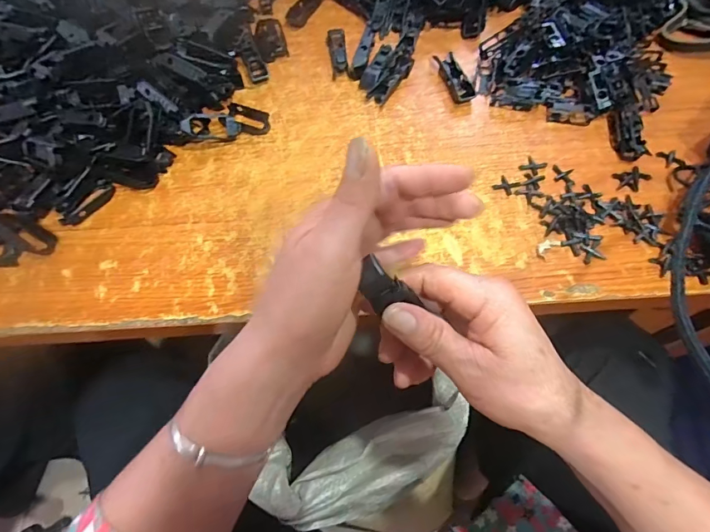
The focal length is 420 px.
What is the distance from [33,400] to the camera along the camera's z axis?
0.52 metres

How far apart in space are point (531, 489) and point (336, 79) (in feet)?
1.53

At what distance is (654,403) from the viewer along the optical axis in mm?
428

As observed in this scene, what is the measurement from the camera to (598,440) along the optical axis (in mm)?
222

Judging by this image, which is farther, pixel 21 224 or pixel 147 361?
pixel 147 361

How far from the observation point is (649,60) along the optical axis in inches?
16.94

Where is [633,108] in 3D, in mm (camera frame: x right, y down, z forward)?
(257, -146, 391)

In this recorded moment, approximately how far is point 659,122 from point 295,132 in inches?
13.65

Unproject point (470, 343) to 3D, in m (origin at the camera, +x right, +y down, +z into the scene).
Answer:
(0.063, 0.042, 0.231)

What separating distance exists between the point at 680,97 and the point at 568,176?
15.8cm

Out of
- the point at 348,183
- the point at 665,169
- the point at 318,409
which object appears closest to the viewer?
the point at 348,183

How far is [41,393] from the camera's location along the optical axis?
53.5 centimetres

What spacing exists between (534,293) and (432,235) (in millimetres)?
92

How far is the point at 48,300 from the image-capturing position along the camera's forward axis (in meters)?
0.33

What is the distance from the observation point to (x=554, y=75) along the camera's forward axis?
16.49 inches

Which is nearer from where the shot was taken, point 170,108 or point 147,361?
point 170,108

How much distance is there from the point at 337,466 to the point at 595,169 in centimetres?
35.7

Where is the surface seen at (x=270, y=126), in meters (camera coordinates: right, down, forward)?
(-0.082, -0.136, 0.411)

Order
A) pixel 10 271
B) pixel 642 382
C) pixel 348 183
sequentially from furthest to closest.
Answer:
1. pixel 642 382
2. pixel 10 271
3. pixel 348 183

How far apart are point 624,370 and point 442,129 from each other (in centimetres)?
31.6

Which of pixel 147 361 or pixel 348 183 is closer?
pixel 348 183

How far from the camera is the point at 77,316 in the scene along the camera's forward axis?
32.6 centimetres

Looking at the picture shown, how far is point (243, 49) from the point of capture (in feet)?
1.45
